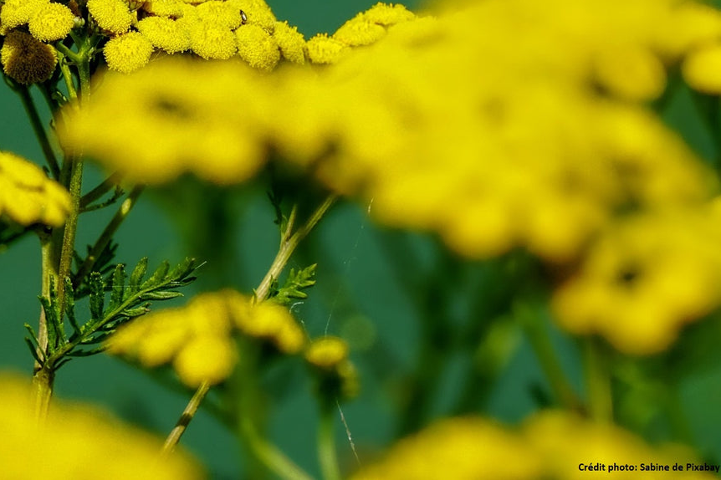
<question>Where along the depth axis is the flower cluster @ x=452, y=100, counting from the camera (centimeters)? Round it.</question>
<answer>Approximately 33 centimeters.</answer>
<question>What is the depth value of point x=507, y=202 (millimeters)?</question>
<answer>Roughly 315 millimeters.</answer>
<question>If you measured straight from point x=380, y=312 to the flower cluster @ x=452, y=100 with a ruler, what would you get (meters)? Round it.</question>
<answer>I'd say 0.05 meters.</answer>
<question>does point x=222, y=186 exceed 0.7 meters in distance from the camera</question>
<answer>no</answer>
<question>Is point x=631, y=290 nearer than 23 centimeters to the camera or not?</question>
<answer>no</answer>
